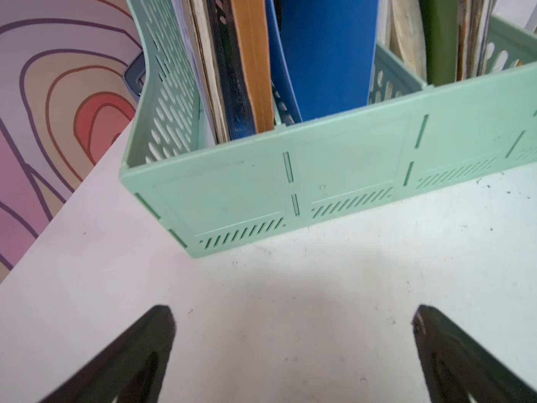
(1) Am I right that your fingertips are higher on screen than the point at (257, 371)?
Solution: Yes.
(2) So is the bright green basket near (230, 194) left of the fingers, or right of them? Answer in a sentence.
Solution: In the photo, the bright green basket near (230, 194) is found to the left of the gripper.
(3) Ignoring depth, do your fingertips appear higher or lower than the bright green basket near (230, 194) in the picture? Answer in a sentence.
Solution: The fingertips are lower in the picture.
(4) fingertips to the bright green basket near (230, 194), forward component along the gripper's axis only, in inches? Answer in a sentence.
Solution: Ignoring sideways offset, the bright green basket near (230, 194) is ahead of the fingertips along the gripper's pointing direction by 2.6 inches.
